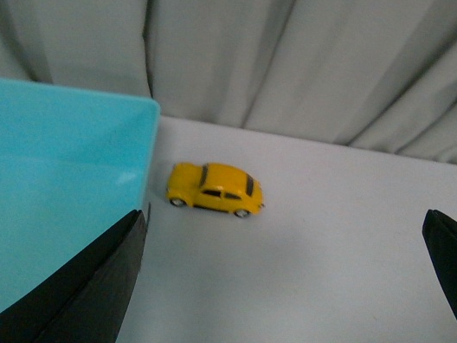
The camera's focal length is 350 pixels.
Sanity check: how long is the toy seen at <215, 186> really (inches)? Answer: 4.0 inches
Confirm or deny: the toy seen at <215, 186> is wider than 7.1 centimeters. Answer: No
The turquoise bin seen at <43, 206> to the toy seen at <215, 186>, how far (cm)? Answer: 16.8 centimeters
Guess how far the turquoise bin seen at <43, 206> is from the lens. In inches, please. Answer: 13.1 inches
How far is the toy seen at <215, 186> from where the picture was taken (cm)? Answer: 35.5 centimeters
